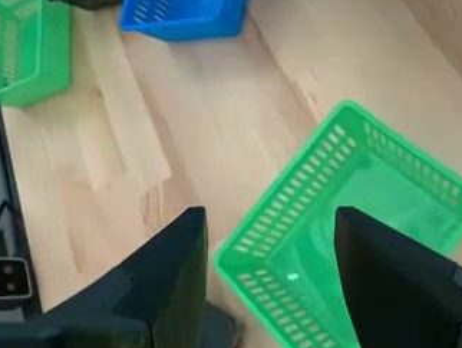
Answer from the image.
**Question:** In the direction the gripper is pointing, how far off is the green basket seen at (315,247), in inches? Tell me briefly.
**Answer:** Approx. 8.5 inches.

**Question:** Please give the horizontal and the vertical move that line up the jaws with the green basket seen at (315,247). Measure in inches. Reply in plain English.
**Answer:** Needs 2.1 inches to the right and 5.8 inches down to point at the green basket seen at (315,247).

